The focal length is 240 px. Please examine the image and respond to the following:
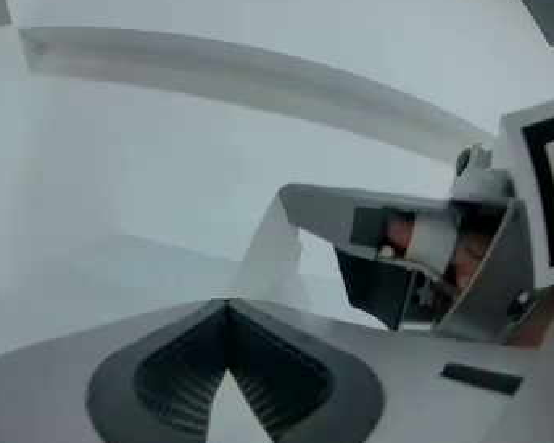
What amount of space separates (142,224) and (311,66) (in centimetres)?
85.1

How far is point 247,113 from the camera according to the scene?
0.848m

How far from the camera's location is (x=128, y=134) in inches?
30.09

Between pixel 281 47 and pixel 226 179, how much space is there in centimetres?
50.4

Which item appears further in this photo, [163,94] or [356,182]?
[356,182]

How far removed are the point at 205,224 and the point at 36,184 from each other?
0.763 meters

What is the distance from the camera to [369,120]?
0.953 metres

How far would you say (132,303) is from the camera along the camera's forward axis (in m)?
0.822

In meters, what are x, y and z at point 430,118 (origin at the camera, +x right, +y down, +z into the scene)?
(0.685, -0.418, 0.949)

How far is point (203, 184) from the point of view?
0.856m

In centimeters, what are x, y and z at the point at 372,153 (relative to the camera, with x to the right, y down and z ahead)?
(40.2, -26.8, 97.6)

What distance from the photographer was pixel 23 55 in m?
0.519

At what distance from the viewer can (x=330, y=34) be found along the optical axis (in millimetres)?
712

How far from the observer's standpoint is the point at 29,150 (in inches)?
26.38

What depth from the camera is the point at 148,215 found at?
83.0cm

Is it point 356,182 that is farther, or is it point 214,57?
point 356,182

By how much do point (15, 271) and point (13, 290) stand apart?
107 mm

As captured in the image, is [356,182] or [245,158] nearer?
[245,158]

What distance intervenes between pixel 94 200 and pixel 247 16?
0.895 meters

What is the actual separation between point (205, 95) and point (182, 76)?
12.3 cm

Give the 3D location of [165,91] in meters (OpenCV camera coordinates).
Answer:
(-0.413, -0.494, 0.767)
